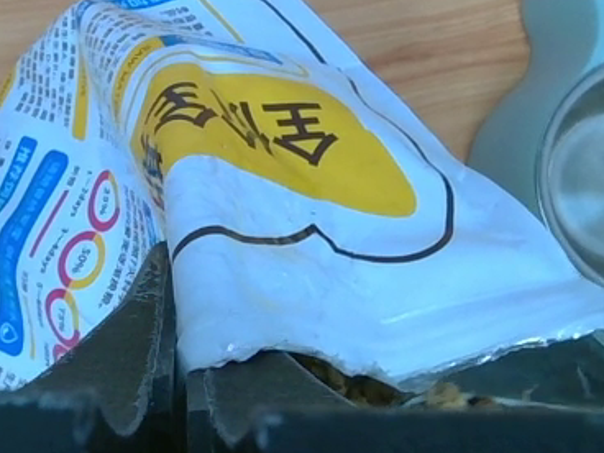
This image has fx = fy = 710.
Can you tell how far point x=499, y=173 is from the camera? Roughly 0.405 m from the viewpoint.
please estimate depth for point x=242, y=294 Maybe 0.109 m.
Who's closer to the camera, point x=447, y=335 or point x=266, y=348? Point x=266, y=348 is closer to the camera.
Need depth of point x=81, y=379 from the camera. The depth is 0.079 m.
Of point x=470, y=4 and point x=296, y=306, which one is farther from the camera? Point x=470, y=4 is further away.
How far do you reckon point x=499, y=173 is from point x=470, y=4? roughly 0.108 m
